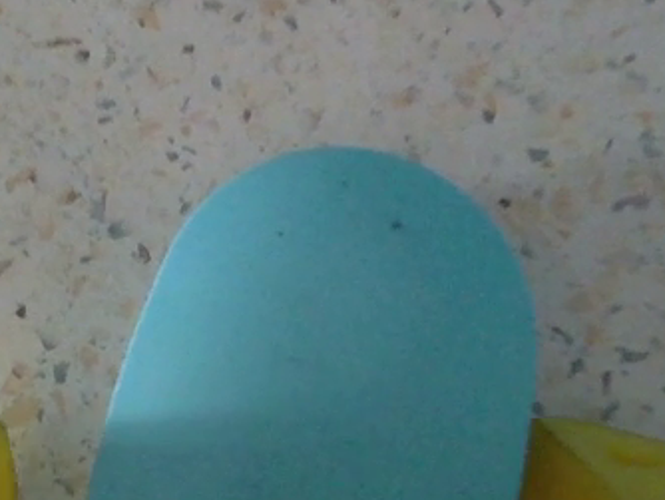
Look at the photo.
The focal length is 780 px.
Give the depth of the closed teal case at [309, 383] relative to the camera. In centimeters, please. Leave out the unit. 7.7
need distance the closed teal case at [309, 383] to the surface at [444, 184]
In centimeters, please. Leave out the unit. 2.5
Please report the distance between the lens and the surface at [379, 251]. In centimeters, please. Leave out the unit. 8.1
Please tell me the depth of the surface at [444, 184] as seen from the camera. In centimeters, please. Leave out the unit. 8.4
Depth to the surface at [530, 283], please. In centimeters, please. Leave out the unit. 10.7
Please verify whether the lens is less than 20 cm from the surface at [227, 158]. Yes.
